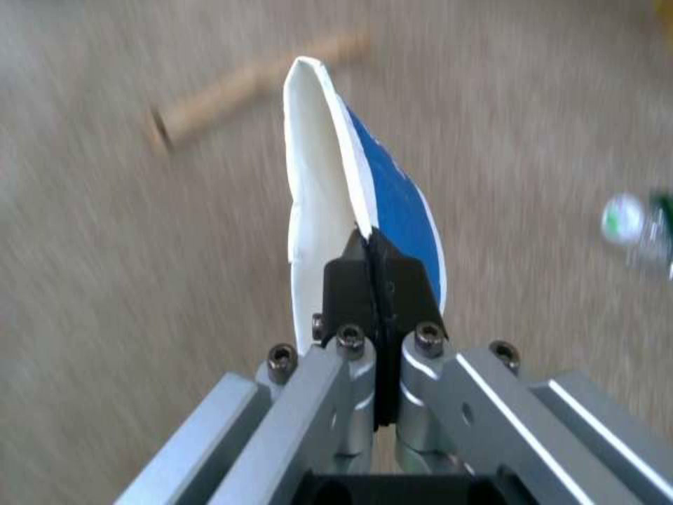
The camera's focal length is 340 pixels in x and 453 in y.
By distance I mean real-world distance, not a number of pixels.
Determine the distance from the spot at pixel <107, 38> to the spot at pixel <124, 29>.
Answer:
1.7cm.
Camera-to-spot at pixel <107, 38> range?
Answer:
33.6cm.
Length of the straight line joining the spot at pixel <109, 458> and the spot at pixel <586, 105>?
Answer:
58.5cm.
